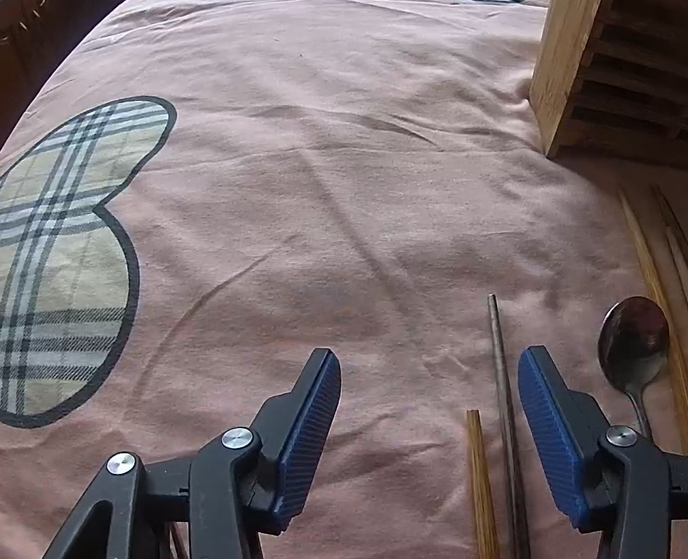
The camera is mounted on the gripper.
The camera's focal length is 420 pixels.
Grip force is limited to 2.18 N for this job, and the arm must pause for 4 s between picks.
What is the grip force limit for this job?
2.18 N
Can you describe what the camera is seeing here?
A two-fingered gripper with blue pads is held above a pinkish cloth that has a plaid patch with a dark border on the left. Several thin sticks that look like chopsticks and a metal spoon lie on the right side. A slatted wooden object stands in the upper right corner.
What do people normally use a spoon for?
Eating, stirring or scooping food
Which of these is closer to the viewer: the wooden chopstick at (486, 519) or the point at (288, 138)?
The wooden chopstick
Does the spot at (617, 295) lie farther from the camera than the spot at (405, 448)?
Yes
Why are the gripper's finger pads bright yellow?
They aren't yellow; the pads are blue.
